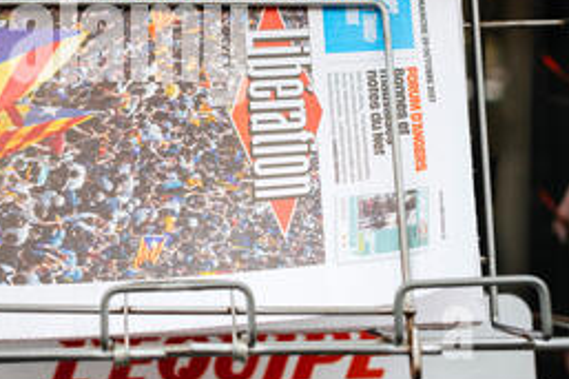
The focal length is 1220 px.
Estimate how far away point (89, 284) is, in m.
0.602
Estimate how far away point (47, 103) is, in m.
0.621
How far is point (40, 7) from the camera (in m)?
0.630
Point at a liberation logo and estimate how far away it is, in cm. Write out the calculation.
Pixel: (277, 114)
Edges: (273, 9), (284, 233)
Size in pixels = sqrt((284 - 273)^2 + (233 - 9)^2) = 224 px
Real size: about 11.4 cm
Distance from the camera = focal length * real size / size in pixels = 1220 * 11.4 / 224 = 62.1 cm
